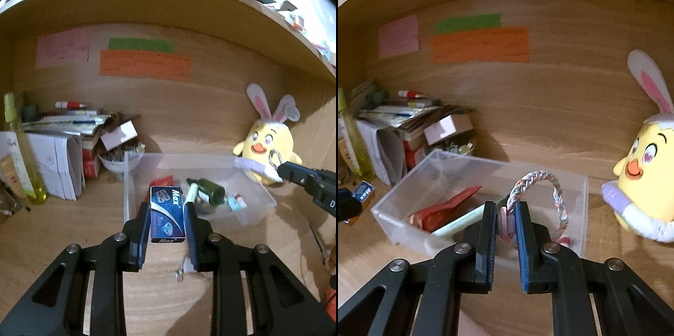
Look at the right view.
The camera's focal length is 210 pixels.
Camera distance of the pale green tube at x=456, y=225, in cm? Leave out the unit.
26.0
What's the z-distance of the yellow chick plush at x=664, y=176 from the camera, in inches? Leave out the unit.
7.8
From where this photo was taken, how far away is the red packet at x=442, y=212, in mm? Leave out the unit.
280
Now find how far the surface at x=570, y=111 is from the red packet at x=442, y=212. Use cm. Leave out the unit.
26.9
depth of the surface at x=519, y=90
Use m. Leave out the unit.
0.357
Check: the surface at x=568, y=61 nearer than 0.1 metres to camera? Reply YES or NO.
NO
